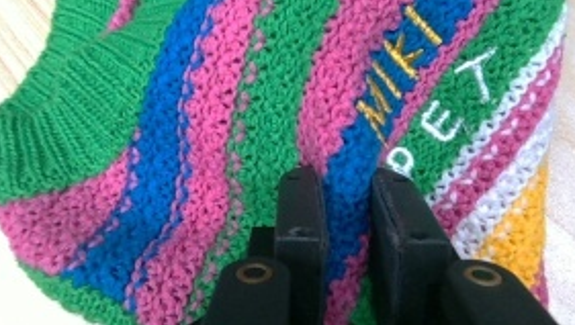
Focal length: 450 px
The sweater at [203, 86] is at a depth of 0.093 m.
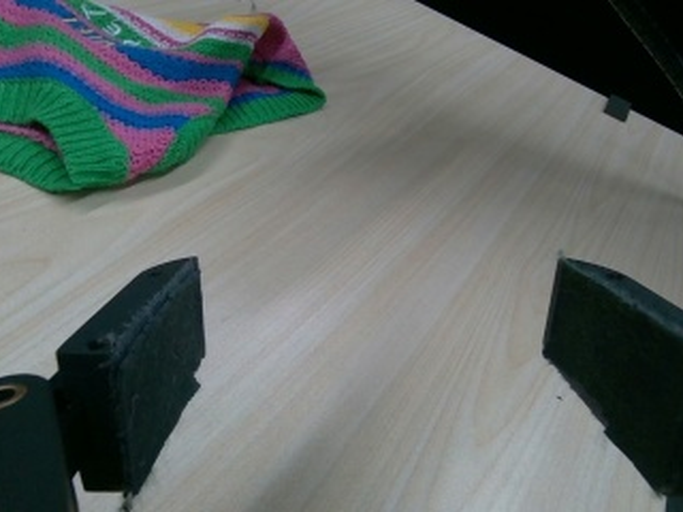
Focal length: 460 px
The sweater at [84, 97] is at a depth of 0.210 m.
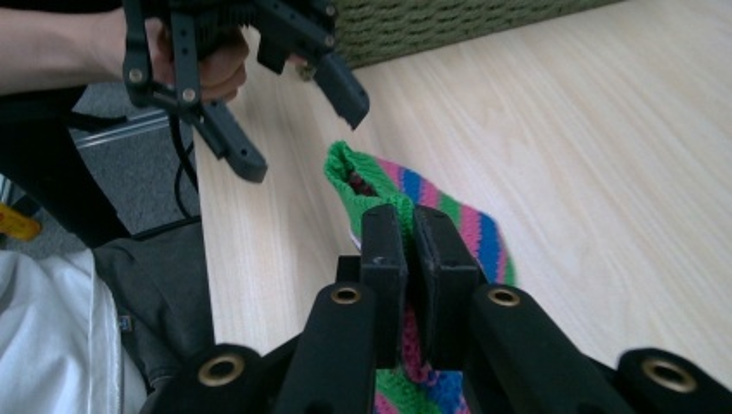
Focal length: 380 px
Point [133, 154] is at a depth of 1.168 m.
